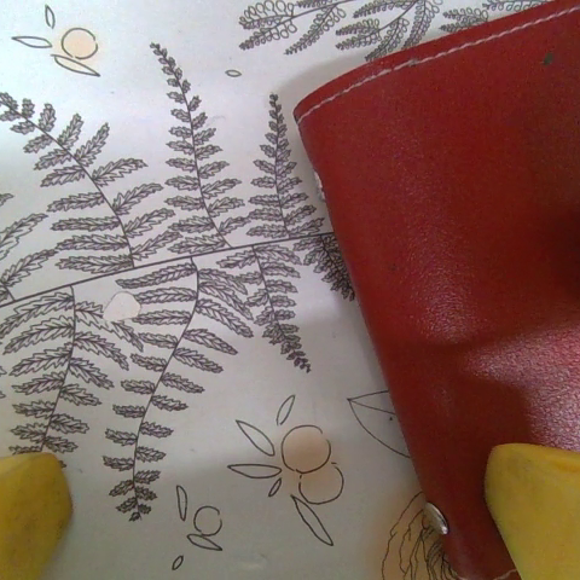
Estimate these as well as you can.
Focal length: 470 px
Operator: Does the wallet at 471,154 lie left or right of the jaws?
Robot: The answer is right.
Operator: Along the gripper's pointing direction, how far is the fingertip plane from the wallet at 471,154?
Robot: 22 mm along the approach axis.
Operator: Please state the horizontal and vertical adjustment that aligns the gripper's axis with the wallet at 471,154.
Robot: It's 35 mm right and 56 mm up in the gripper's frame.
